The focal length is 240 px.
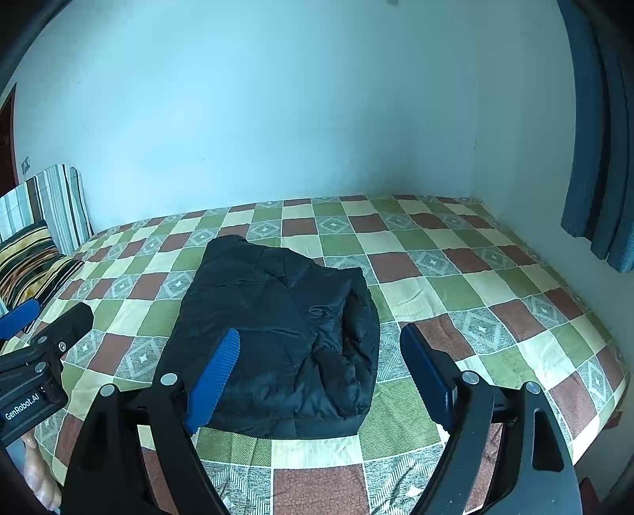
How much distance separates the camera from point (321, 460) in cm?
19.9

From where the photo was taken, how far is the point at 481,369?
0.27 meters

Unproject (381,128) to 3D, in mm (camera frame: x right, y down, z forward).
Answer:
(217, -475, 729)

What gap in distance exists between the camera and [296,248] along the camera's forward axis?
0.58m

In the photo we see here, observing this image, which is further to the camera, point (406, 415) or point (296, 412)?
point (406, 415)

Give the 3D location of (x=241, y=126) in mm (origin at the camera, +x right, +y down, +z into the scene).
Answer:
(-265, -469, 695)

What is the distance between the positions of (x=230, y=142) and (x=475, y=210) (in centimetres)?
91.0

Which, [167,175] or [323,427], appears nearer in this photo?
[323,427]

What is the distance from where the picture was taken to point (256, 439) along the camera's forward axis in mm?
219

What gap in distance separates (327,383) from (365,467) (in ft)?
0.36

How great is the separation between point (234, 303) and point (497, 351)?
40.3cm

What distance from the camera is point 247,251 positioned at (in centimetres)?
40.7

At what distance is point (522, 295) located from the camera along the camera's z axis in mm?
381

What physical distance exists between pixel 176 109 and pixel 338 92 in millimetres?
576

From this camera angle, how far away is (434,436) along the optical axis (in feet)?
0.68

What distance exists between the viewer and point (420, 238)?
1.935 feet

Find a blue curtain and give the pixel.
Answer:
(602,150)

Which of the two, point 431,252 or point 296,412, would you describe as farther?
point 431,252
